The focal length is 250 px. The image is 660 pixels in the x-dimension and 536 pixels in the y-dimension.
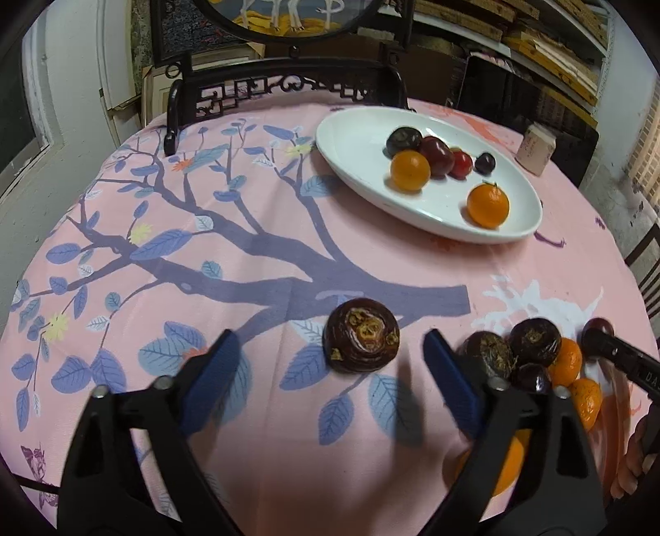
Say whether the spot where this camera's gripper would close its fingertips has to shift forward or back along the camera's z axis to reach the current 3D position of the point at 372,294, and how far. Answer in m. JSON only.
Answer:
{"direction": "forward", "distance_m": 0.026}

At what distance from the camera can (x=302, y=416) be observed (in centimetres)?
10.8

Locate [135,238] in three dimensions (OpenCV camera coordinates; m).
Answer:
(-0.166, -0.020, 0.170)

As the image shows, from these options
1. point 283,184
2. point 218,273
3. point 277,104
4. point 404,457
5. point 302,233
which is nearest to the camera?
point 404,457

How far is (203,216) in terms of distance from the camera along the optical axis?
7.45 inches

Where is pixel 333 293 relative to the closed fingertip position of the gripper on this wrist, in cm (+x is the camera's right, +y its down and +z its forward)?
(0.2, -1.5, 2.3)

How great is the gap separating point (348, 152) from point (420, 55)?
38.77 inches

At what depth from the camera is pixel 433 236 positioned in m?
0.194

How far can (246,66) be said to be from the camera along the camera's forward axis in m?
0.272

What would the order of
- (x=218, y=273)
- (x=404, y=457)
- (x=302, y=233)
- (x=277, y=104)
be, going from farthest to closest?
(x=277, y=104), (x=302, y=233), (x=218, y=273), (x=404, y=457)

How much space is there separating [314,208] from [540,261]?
0.760 feet

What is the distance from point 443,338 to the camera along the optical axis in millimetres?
99

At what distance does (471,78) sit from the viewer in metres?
2.057

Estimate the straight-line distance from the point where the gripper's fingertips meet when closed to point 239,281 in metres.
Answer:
0.065

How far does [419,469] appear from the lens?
9.2 cm

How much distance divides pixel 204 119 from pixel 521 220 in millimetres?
439

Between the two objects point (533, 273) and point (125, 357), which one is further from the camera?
point (533, 273)

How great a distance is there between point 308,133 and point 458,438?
33.4 centimetres

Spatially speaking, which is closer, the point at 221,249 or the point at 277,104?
the point at 221,249

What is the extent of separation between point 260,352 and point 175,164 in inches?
9.72

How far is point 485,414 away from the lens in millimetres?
57

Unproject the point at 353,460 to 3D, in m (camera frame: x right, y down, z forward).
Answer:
(0.011, 0.097, 0.095)

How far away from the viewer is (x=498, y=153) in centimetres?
26.8

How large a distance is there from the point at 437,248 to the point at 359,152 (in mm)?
138

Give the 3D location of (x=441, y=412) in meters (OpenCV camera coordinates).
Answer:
(0.062, 0.083, 0.112)

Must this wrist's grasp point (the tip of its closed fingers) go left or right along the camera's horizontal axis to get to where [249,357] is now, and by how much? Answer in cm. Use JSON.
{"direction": "left", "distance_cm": 4.3}

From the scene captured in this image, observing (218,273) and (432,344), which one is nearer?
(432,344)
